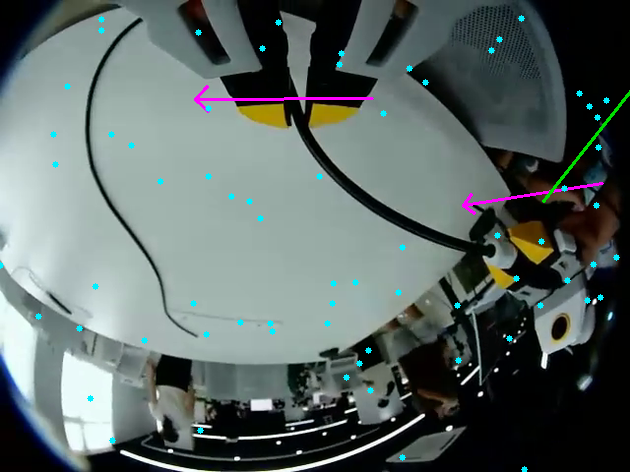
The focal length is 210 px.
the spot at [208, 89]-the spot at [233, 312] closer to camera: spot at [208, 89]
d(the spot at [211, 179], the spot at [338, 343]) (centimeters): 85.1
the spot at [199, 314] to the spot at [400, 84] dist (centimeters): 57.7
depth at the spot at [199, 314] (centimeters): 42.8
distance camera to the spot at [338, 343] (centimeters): 80.3
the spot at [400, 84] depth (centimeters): 17.1
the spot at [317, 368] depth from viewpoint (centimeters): 255.8
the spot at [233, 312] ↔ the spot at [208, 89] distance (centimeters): 44.3
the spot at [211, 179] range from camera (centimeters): 21.6
